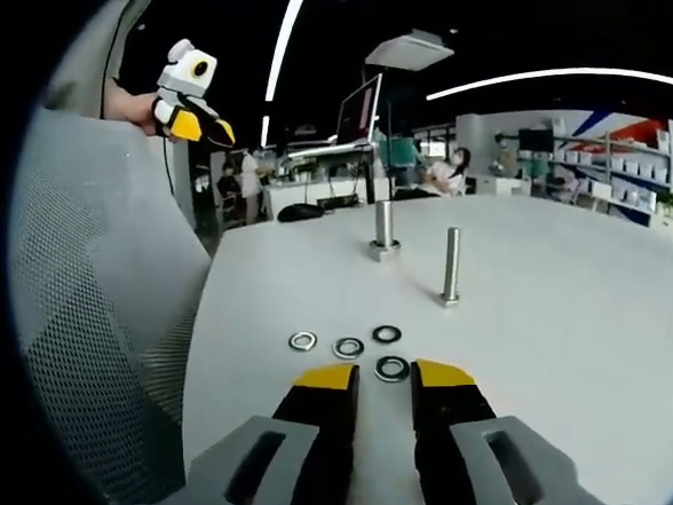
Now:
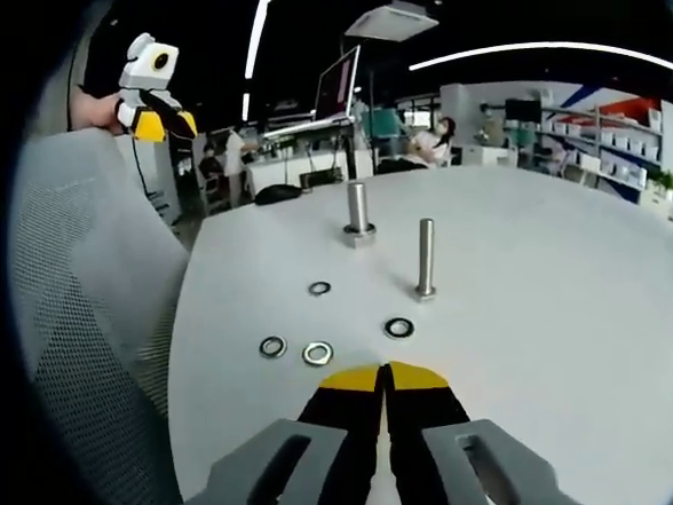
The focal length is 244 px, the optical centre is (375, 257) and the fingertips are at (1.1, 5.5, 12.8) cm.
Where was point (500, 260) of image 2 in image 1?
[518, 274]
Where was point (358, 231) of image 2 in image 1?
[384, 246]
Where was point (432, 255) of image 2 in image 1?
[457, 263]
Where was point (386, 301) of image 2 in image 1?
[411, 306]
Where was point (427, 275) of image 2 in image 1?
[452, 281]
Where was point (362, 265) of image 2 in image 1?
[387, 276]
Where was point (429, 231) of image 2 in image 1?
[456, 239]
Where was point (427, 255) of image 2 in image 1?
[453, 262]
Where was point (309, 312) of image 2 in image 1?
[337, 314]
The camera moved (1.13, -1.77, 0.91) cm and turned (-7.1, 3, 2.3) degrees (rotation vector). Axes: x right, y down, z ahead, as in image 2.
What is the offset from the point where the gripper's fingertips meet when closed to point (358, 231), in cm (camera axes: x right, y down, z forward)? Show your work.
Match in image 1: (384, 246)
Lens distortion: small
With the camera's turn undone = (384, 246) rotated by (7.1, -3, -2.3) degrees = (370, 215)
Shift in y = 215 - 231 = -16 px
Pixels from centre = 215 - 257 = -42 px
Depth = (focal length * move down - pixels from centre * move ahead) / shift = (244 * (-1.77) - (-42) * 0.91) / (-16) = (-431.88 - (-38.22)) / (-16) = -393.66 / (-16) = 24.6 cm
Right of the camera = (x - centre x) * depth / focal length = (358 - 375) * 24.6 / 244 = -1.7 cm
Down from the camera = (y - centre y) * depth / focal length = (231 - 257) * 24.6 / 244 = -2.6 cm
Offset = (right, down, depth) - fingertips = (-1.7, -2.6, 24.6) - (1.1, 5.5, 12.8) = (-2.8, -8.1, 11.8) cm
If I closed now, would that point be between the fingertips? no
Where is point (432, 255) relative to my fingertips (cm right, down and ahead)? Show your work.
Match in image 1: (457, 263)
Lens distortion: small
With the camera's turn undone = (457, 263) rotated by (7.1, -3, -2.3) degrees = (443, 230)
Shift in y = 230 - 255 = -25 px
Pixels from centre = 230 - 257 = -27 px
Depth = (focal length * move down - pixels from centre * move ahead) / shift = (244 * (-1.77) - (-27) * 0.91) / (-25) = (-431.88 - (-24.57)) / (-25) = -407.31 / (-25) = 16.3 cm
Right of the camera = (x - centre x) * depth / focal length = (432 - 375) * 16.3 / 244 = 3.8 cm
Down from the camera = (y - centre y) * depth / focal length = (255 - 257) * 16.3 / 244 = -0.1 cm
Offset = (right, down, depth) - fingertips = (3.8, -0.1, 16.3) - (1.1, 5.5, 12.8) = (2.7, -5.6, 3.5) cm
If I closed now, would that point be between the fingertips? no
